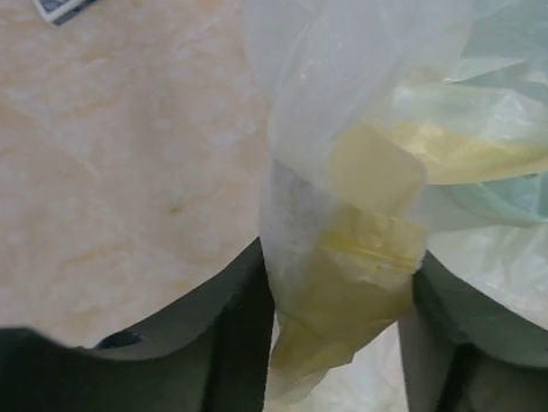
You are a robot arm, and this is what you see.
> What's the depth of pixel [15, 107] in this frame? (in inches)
20.5 in
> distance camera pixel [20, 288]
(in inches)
19.6 in
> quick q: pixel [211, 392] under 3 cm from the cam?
No
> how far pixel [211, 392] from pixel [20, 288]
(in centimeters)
48.4 cm
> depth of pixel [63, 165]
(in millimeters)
508 mm
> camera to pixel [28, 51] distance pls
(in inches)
20.8 in
